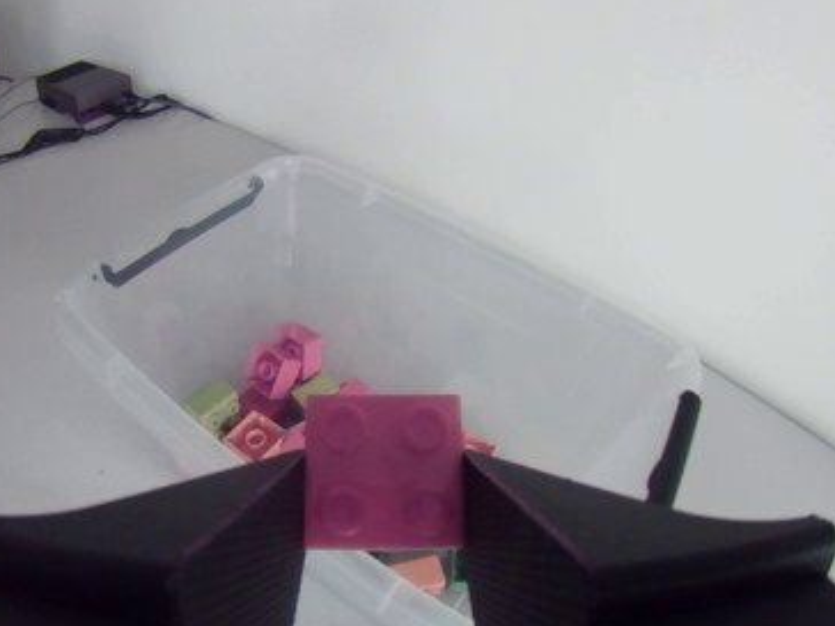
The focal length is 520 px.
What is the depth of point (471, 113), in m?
0.513
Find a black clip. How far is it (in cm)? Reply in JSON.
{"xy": [668, 448], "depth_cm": 18.7}
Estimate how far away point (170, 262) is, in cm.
28.3
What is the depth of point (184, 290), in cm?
30.0
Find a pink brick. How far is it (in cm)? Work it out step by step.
Position in the image: (384, 471)
Opposite edges: (384, 395), (384, 549)
Span in pixels = 549 - 395 = 154 px
True span ≈ 3.0 cm
Distance = focal length × true span / span in pixels = 520 × 3.0 / 154 = 10.1 cm
